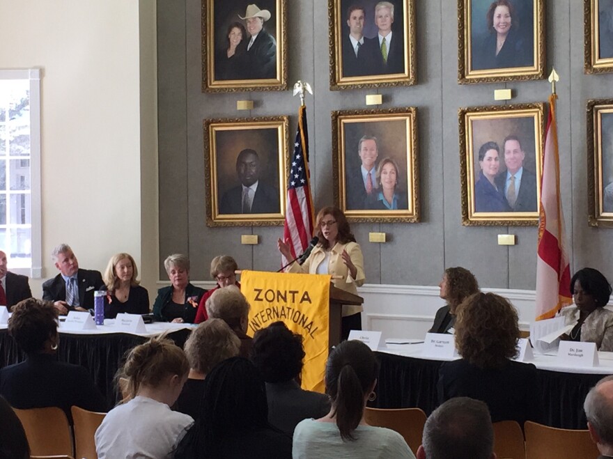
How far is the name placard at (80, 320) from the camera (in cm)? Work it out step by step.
Opposite edges: (59, 325), (96, 325)
True size ≈ 28.8 cm
Size in the image = 96 − 59 = 37 px
Focal length ≈ 880 px
Depth = focal length × true size ÷ size in the image = 880 × 28.8 ÷ 37 = 685.0 cm
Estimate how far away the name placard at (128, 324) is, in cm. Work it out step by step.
Opposite edges: (114, 322), (145, 325)
True size ≈ 23.5 cm
Size in the image = √((145 − 114)² + (325 − 322)²) = 31 px
Depth = focal length × true size ÷ size in the image = 880 × 23.5 ÷ 31 = 667.1 cm
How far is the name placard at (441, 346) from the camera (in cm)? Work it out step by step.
Opposite edges: (422, 354), (457, 354)
True size ≈ 21.9 cm
Size in the image = 457 − 422 = 35 px
Depth = focal length × true size ÷ size in the image = 880 × 21.9 ÷ 35 = 550.6 cm
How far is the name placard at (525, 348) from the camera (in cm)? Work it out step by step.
Opposite edges: (524, 338), (524, 362)
True size ≈ 14.7 cm
Size in the image = 362 − 338 = 24 px
Depth = focal length × true size ÷ size in the image = 880 × 14.7 ÷ 24 = 539.0 cm
